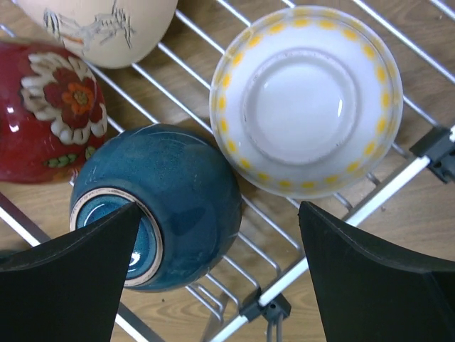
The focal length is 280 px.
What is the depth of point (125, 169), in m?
0.163
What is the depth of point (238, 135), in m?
0.151
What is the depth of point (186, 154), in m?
0.180
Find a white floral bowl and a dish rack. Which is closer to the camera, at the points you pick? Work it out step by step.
White floral bowl: pixel (307, 89), depth ≈ 13.1 cm
Dish rack: pixel (267, 297), depth ≈ 19.3 cm
Depths: 13.1 < 19.3
Closer to the camera: white floral bowl
